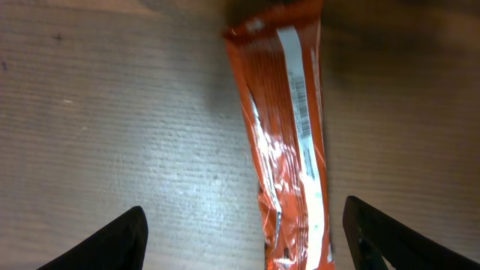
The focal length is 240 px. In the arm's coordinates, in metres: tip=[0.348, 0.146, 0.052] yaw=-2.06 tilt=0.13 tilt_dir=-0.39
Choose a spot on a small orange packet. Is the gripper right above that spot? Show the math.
Small orange packet: pixel (294, 179)
Where the gripper would land: (239, 161)
Error right in the image ≈ 0.028 m
Error up in the image ≈ 0.005 m (measured parallel to the ground, though from here the point appears below the landing spot)
Image right, in the arm's axes = (cos(yaw), sin(yaw)) = (cos(-2.06), sin(-2.06)) = (-0.470, -0.883)
Image up, in the arm's axes = (-sin(yaw), cos(yaw)) = (0.883, -0.470)
Move = error right × image right + error up × image up = 0.028 × (-0.470, -0.883) + 0.005 × (0.883, -0.470) = (-0.009, -0.027) m
Target = tip + move = (0.348, 0.146) + (-0.009, -0.027) = (0.339, 0.119) m
Length of the move = √((-0.009)² + (-0.027)²) = 0.028 m
Lined up (within 0.02 m)? 0.028 ≥ 0.02, so no
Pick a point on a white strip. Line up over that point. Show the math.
White strip: pixel (287, 33)
Where the gripper would land: (239, 161)
Error right in the image ≈ 0.020 m
Error up in the image ≈ 0.072 m
Image right, in the arm's axes = (cos(yaw), sin(yaw)) = (cos(-2.06), sin(-2.06)) = (-0.470, -0.883)
Image up, in the arm's axes = (-sin(yaw), cos(yaw)) = (0.883, -0.470)
Move = error right × image right + error up × image up = 0.020 × (-0.470, -0.883) + 0.072 × (0.883, -0.470) = (0.054, -0.051) m
Target = tip + move = (0.348, 0.146) + (0.054, -0.051) = (0.402, 0.095) m
Length of the move = √(0.054² + (-0.051)²) = 0.074 m
Lined up already (within 0.02 m)? 0.074 ≥ 0.02, so no
